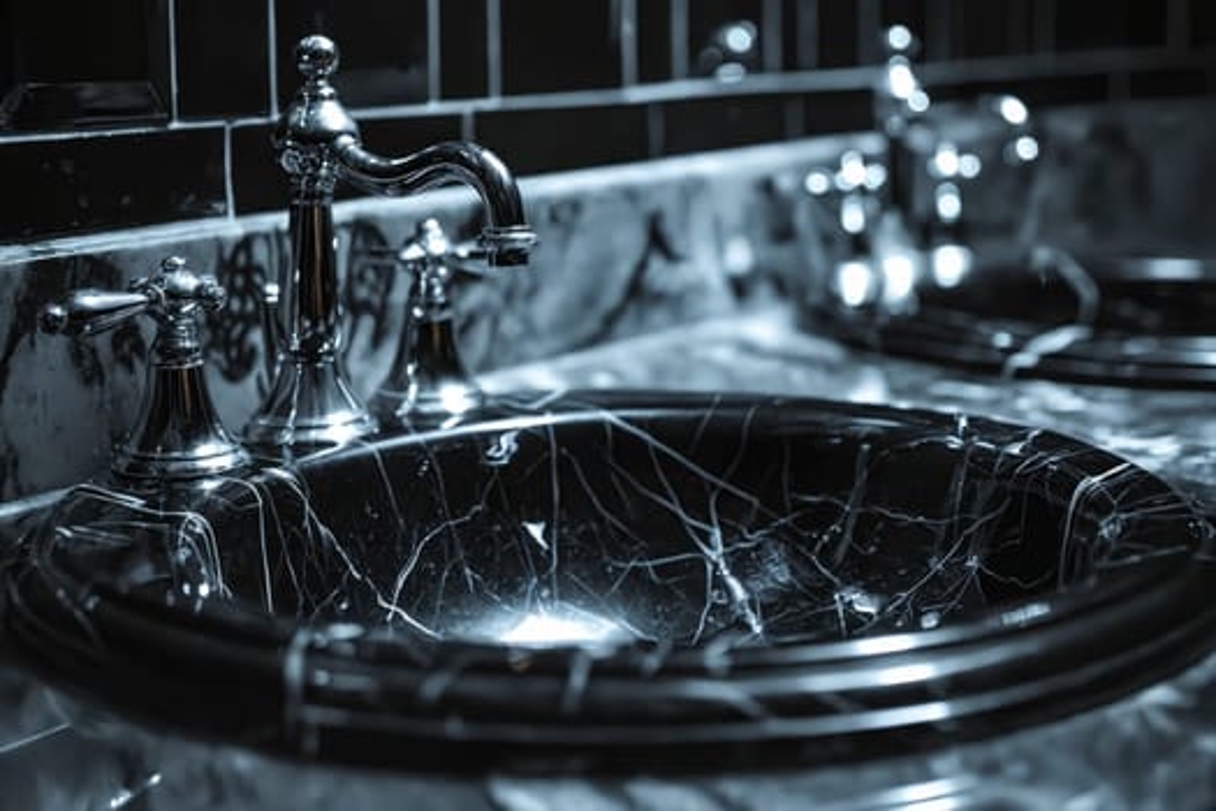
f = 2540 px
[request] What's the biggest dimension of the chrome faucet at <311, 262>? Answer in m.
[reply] 0.20 m.
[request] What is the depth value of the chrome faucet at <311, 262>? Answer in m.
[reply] 1.25 m.
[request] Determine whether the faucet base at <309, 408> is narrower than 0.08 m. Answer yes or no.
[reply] Yes.
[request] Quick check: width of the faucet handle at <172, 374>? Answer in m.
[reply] 0.07 m.
